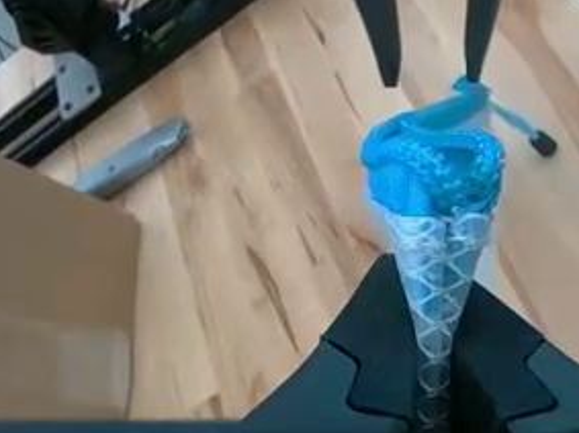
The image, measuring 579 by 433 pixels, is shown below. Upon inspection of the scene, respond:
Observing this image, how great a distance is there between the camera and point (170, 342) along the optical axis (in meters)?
0.536

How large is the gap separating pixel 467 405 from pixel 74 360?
1.540ft

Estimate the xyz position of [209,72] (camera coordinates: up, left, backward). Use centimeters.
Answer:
(13.5, 7.3, -62.3)

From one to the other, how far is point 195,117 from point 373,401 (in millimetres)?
569

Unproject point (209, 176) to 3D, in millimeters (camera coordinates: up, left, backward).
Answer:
(35, 67, -574)

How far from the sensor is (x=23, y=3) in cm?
54.7

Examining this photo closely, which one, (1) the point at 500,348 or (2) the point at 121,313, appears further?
(2) the point at 121,313

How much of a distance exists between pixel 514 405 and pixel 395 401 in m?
0.011

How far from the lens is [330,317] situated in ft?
1.527

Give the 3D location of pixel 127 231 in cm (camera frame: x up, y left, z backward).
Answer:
(-1.2, 13.6, -58.4)

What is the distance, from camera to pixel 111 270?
0.556 meters

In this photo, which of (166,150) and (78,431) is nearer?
(78,431)

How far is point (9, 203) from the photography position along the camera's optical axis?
1.583 ft

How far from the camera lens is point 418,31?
50.6 centimetres

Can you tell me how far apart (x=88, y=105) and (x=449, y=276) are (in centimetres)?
63.7

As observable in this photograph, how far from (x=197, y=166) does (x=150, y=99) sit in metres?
0.113

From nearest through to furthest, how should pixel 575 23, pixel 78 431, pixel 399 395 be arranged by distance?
pixel 78 431, pixel 399 395, pixel 575 23

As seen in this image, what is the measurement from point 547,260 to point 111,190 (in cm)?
39.7

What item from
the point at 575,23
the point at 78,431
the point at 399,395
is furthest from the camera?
the point at 575,23

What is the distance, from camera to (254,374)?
1.586 ft

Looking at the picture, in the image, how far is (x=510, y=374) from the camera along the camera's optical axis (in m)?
0.065

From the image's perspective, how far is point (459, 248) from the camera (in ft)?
0.253

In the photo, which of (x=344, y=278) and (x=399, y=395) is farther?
(x=344, y=278)
